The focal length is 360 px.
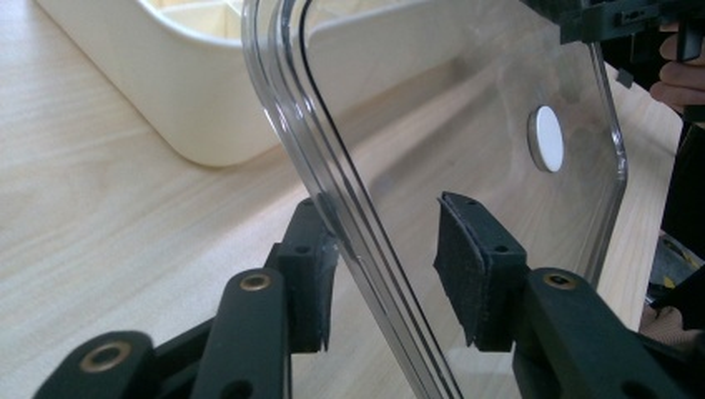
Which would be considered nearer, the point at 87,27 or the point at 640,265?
the point at 87,27

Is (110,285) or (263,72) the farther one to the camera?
(110,285)

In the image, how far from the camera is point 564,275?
0.071m

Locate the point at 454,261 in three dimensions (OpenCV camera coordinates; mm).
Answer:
(26, 16, 91)

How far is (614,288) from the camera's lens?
9.30 inches

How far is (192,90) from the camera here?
140 mm

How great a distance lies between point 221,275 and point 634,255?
285 mm

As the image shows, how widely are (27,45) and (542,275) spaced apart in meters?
0.254

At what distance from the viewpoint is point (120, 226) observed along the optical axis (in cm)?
15.1

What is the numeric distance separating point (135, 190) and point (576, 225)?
26.8 centimetres

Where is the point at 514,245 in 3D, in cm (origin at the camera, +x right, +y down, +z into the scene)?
(3.4, 1.0, 7.6)

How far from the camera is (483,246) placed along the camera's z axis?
0.250 feet

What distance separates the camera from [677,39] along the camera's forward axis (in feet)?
0.828

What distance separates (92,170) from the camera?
16.0 centimetres

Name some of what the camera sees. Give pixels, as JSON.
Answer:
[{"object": "lid", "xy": [464, 125]}]

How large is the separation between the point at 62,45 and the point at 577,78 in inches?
14.07

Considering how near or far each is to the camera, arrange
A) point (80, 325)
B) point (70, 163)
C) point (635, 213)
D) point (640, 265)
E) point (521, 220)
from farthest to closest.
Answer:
point (635, 213) → point (640, 265) → point (521, 220) → point (70, 163) → point (80, 325)

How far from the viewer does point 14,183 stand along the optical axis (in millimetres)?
146
